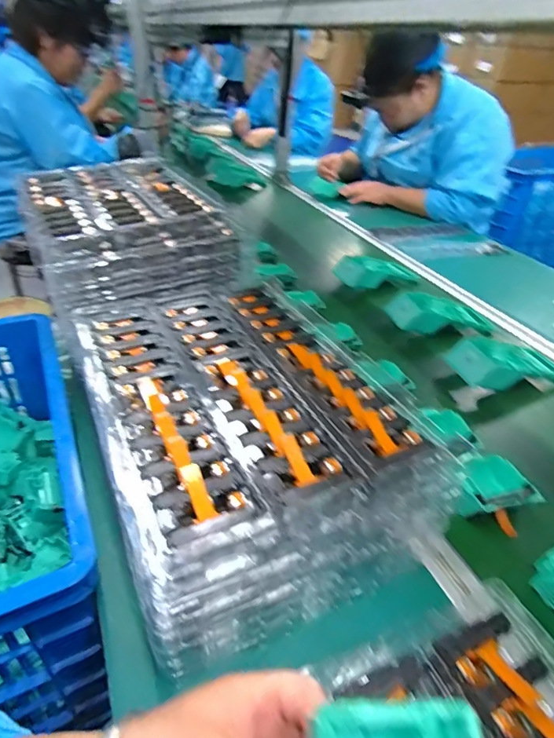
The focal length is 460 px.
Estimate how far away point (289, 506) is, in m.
0.436
